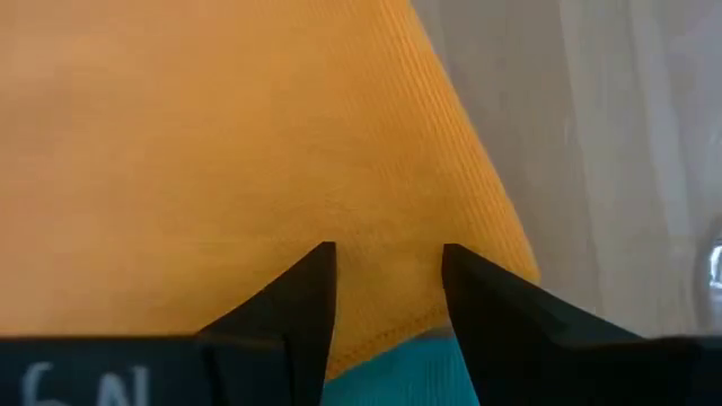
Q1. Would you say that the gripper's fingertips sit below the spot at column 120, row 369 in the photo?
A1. No.

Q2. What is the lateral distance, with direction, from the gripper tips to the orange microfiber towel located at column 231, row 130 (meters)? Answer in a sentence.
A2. Measured left/right from the fingertips, the orange microfiber towel located at column 231, row 130 sits 0.051 meters left.

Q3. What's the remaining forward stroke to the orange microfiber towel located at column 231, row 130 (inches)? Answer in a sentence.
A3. To be level with the orange microfiber towel located at column 231, row 130, the gripper must still advance 0.8 inches.

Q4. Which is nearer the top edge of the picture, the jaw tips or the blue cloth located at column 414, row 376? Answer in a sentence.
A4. The jaw tips are nearer the top of the picture than the blue cloth located at column 414, row 376.

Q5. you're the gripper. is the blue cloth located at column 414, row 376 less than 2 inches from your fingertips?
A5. yes

